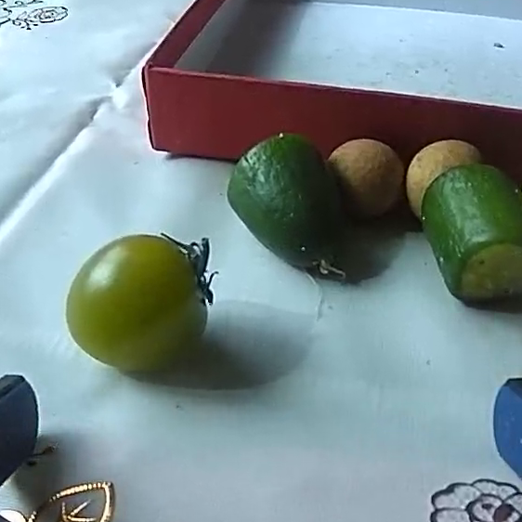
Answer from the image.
1. When a scanner sweeps this picture from top to bottom, does it reach the dark green fruit seen at column 283, row 189 later than the green tomato seen at column 138, row 302? Format: JSON
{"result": "no"}
2. Which way would a fan aimed from the dark green fruit seen at column 283, row 189 at the green tomato seen at column 138, row 302 push the air, right or left as seen by the camera? Format: JSON
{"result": "left"}
3. Using column numbers that increase to the right, is the column of the dark green fruit seen at column 283, row 189 the bigger number compared with the green tomato seen at column 138, row 302? Format: JSON
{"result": "yes"}
